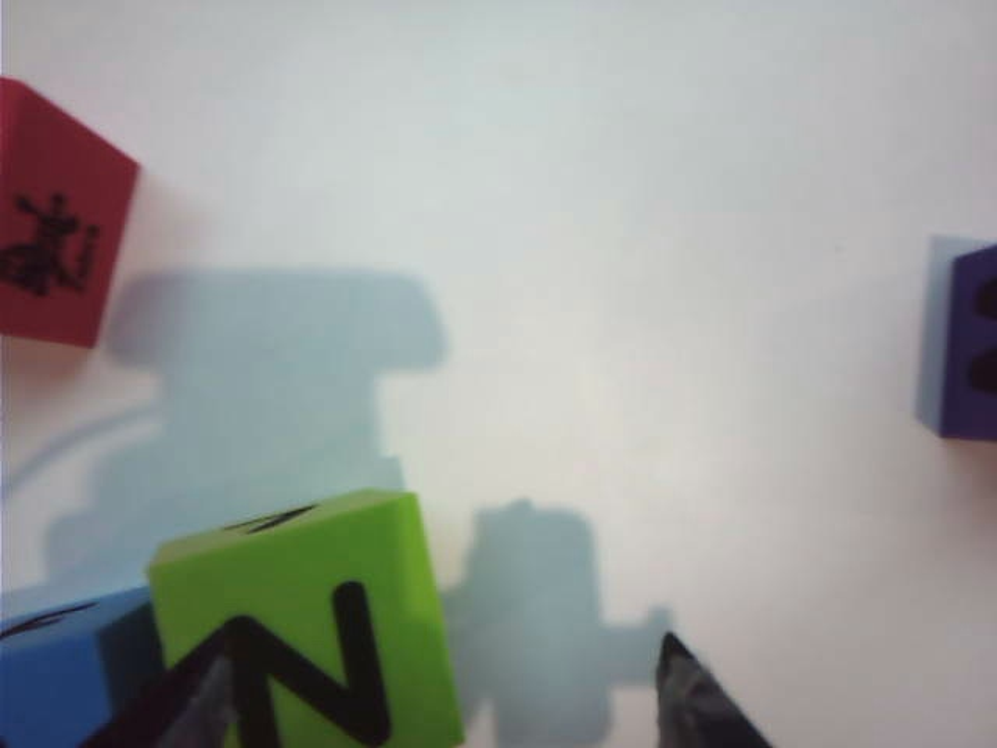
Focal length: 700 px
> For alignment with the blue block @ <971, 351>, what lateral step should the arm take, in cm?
right 12.6
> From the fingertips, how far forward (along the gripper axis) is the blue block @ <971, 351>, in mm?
99
